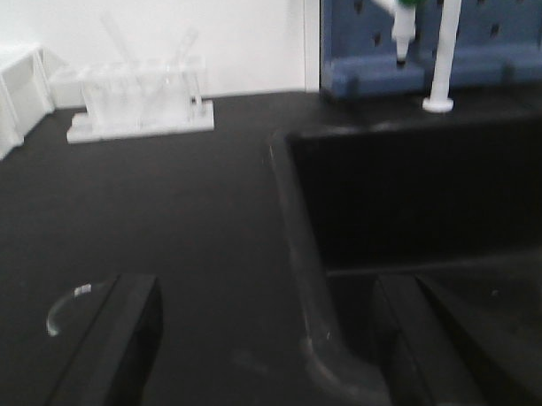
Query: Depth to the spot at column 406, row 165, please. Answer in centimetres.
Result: 66.5 cm
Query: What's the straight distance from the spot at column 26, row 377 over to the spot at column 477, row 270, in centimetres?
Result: 77.6 cm
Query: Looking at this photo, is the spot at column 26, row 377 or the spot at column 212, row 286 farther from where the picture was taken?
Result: The spot at column 212, row 286
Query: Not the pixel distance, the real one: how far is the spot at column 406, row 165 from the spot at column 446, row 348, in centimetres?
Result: 60.5 cm
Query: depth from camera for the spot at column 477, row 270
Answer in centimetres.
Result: 74.5 cm
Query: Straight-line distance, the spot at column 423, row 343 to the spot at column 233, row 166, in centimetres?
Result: 48.3 cm
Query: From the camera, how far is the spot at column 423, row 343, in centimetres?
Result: 9.1 cm
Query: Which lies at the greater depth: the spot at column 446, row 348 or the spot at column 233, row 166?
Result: The spot at column 233, row 166
